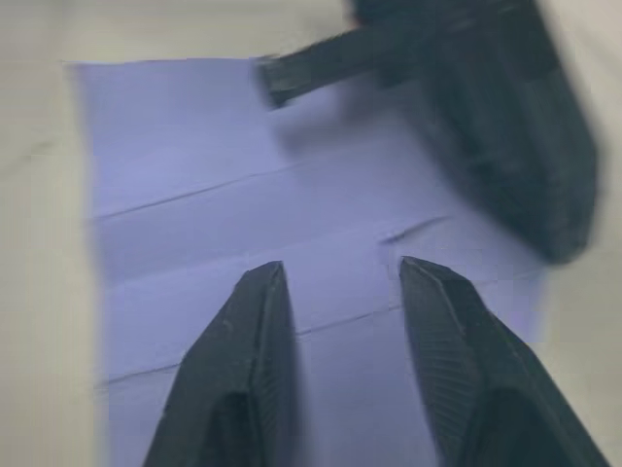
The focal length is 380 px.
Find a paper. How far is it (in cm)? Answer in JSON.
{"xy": [215, 185], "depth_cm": 12.2}
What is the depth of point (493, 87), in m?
0.094
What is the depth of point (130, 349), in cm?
9.8
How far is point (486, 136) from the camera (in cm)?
9.7
